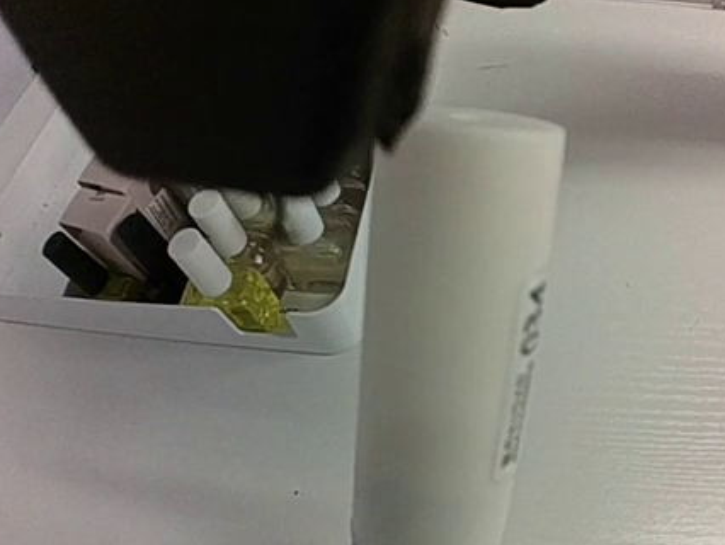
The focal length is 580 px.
In this photo, of the spot at (176, 275) and the spot at (661, 79), the more distant one is the spot at (661, 79).
The z-distance from the camera to the spot at (101, 373) is 291 mm.
Of the spot at (528, 77) and the spot at (719, 235), the camera is closer to the spot at (719, 235).
The distance between the lens and the spot at (70, 532) is 245 mm.
From the lens, the spot at (349, 239) is about 256 mm away.
